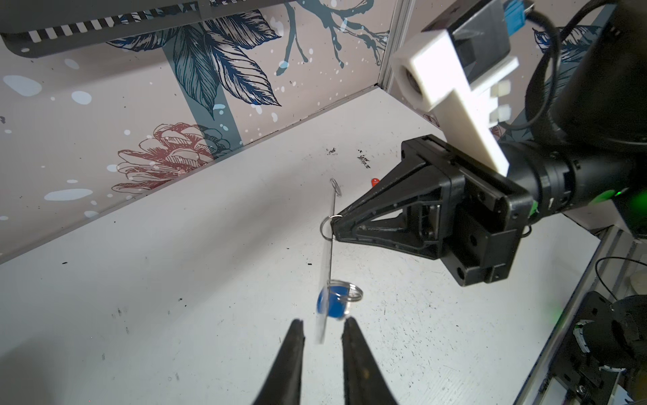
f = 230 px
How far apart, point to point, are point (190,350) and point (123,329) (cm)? 12.1
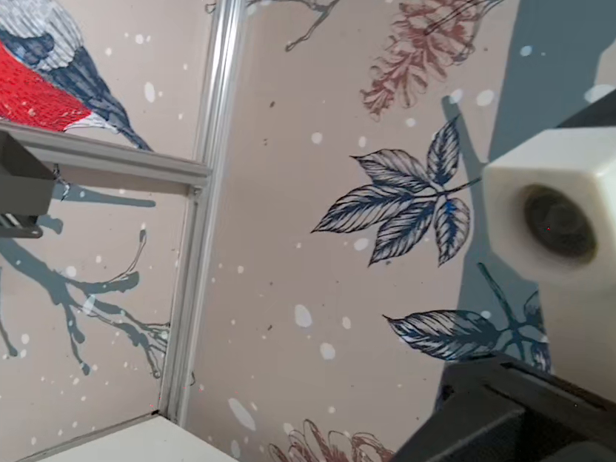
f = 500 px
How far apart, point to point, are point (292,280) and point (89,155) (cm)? 35.8
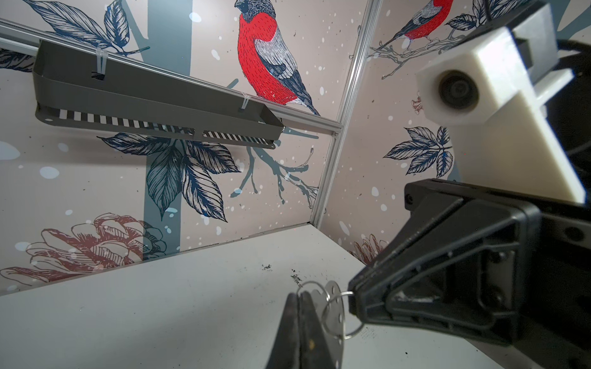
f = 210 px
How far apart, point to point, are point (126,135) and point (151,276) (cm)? 30.4
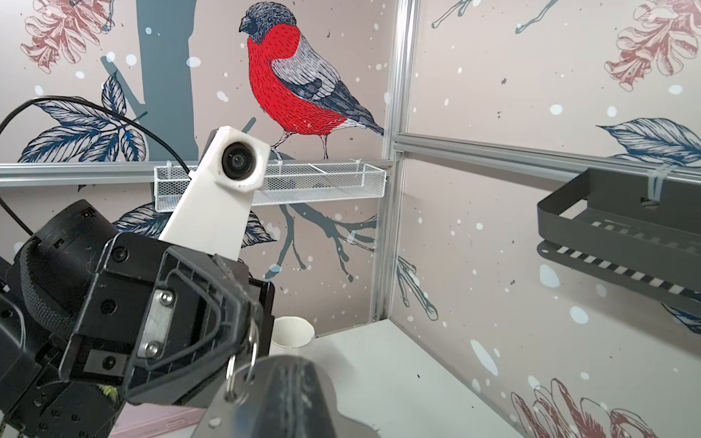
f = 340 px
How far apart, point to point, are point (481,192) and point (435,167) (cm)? 11.7
